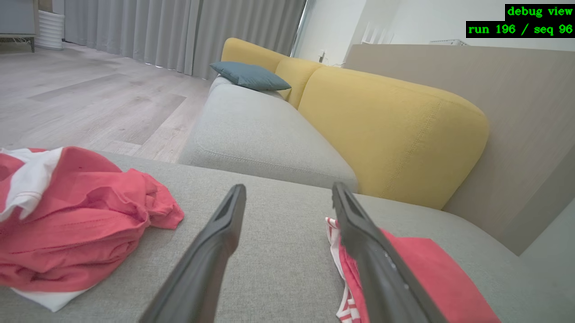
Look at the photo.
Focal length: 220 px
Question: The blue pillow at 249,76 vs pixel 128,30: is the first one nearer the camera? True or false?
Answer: True

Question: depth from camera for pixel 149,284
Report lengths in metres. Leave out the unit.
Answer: 0.20

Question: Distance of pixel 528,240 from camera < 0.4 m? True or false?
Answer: False

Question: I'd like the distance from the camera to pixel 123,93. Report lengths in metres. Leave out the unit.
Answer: 1.70

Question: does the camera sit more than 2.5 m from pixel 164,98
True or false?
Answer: False

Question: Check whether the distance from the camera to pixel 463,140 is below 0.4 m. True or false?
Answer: False

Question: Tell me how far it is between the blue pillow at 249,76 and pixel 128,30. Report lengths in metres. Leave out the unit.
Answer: 2.58

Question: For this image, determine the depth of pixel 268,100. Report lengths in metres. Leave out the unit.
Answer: 1.33

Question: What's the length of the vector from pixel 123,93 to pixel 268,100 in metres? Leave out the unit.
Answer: 1.27

